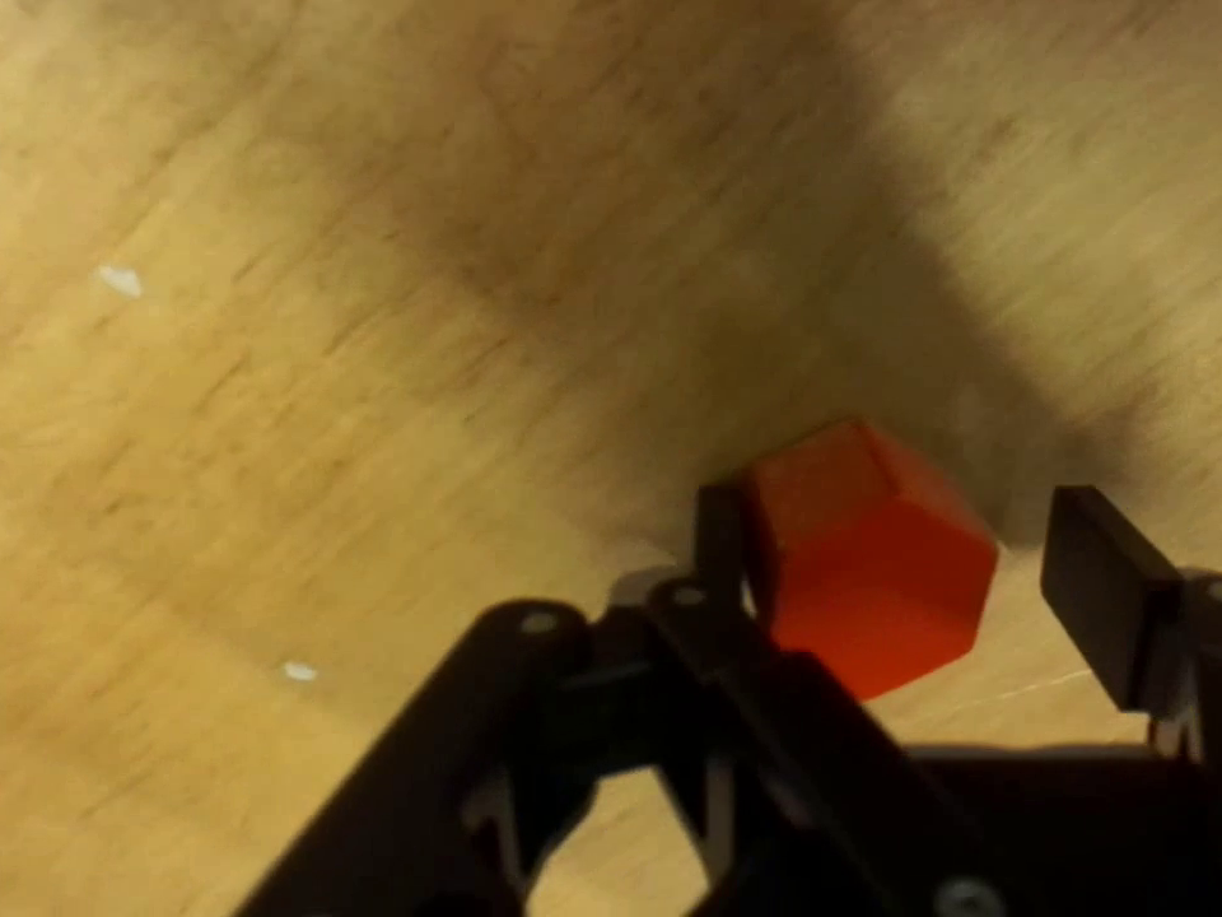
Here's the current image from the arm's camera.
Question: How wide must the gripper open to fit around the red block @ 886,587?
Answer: 3.5 centimeters

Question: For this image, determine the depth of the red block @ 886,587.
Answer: 13.8 centimeters

